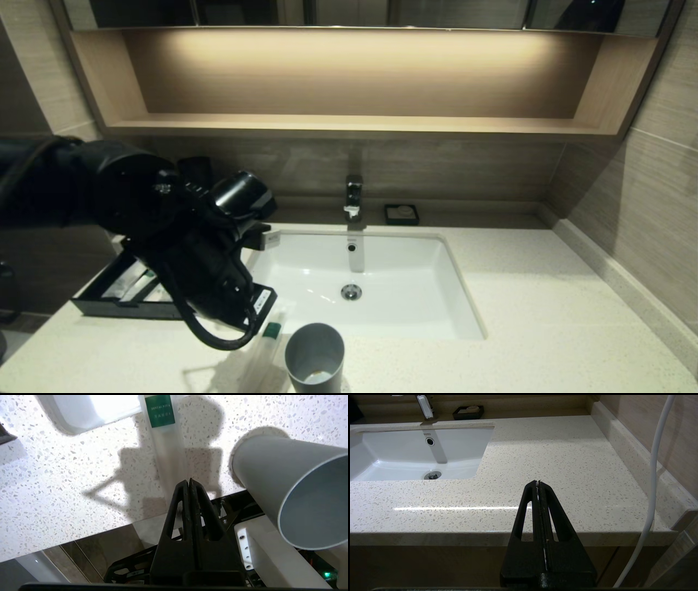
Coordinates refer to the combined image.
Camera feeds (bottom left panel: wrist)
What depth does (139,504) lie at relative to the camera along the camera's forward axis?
0.769 ft

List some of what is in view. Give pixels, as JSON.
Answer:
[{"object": "green band", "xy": [159, 411]}]

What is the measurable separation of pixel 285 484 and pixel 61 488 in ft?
0.773

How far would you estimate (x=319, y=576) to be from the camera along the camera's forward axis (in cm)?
23.8

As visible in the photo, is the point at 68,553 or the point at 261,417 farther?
the point at 68,553

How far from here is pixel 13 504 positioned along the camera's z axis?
22.2 centimetres

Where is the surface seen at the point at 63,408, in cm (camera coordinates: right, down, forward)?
(-12.1, -9.5, 19.1)

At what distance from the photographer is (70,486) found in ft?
0.710

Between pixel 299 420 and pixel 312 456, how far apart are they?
0.116 metres

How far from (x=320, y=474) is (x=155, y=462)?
0.165m

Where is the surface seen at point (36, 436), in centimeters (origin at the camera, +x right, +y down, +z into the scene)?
(-14.7, -6.3, 18.8)

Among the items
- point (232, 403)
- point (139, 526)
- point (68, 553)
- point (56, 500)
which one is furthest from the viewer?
point (139, 526)

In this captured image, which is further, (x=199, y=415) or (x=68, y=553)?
(x=68, y=553)

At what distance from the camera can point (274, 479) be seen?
127 mm

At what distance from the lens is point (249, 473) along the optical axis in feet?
0.546

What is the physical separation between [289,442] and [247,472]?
4.2 centimetres

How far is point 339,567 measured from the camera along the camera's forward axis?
0.282 m

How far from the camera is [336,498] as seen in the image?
147mm
